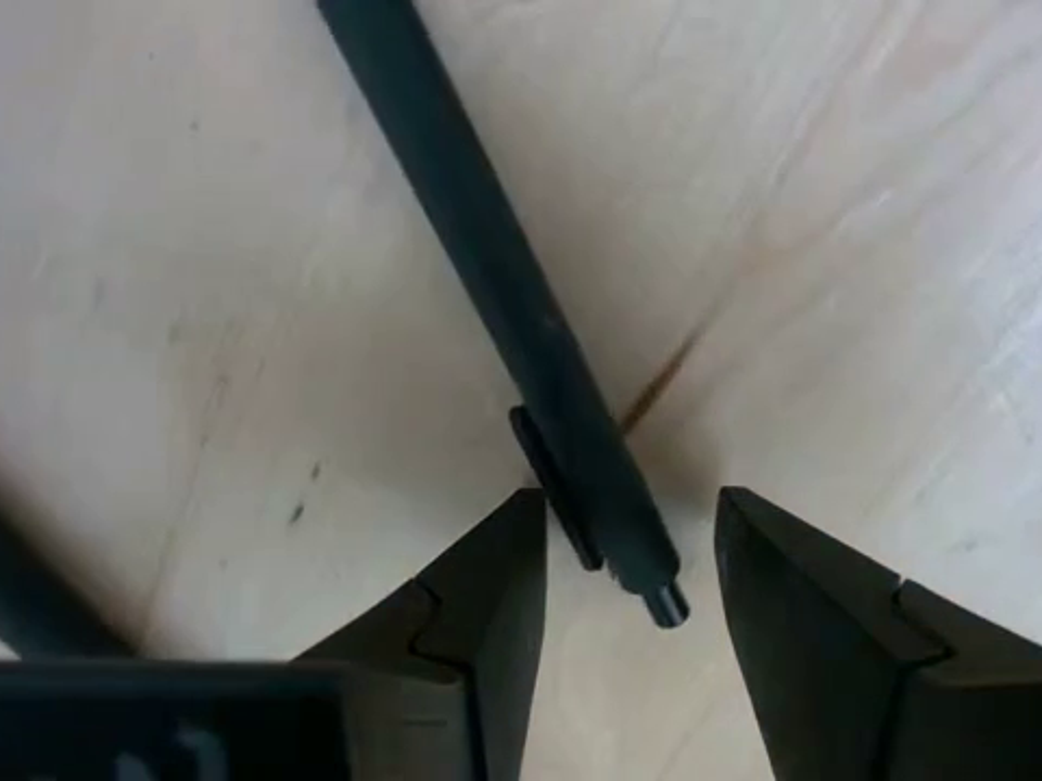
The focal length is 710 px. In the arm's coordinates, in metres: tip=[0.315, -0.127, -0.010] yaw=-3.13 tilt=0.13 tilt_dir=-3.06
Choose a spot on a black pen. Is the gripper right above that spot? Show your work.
Black pen: pixel (496, 304)
Spot straight below the gripper: (613, 519)
Gap right in the image ≈ -0.018 m
Gap up in the image ≈ 0.035 m
Image right, in the arm's axes = (cos(yaw), sin(yaw)) = (cos(-3.13), sin(-3.13)) = (-1.000, -0.012)
Image up, in the arm's axes = (-sin(yaw), cos(yaw)) = (0.012, -1.000)
Move = gap right * image right + gap up * image up = -0.018 * (-1.000, -0.012) + 0.035 * (0.012, -1.000) = (0.018, -0.035) m
Target = tip + move = (0.315, -0.127) + (0.018, -0.035) = (0.333, -0.162) m
Length of the move = sqrt(0.018^2 + (-0.035)^2) = 0.039 m
Lined up (within 0.02 m)? 0.039 >= 0.02, so no
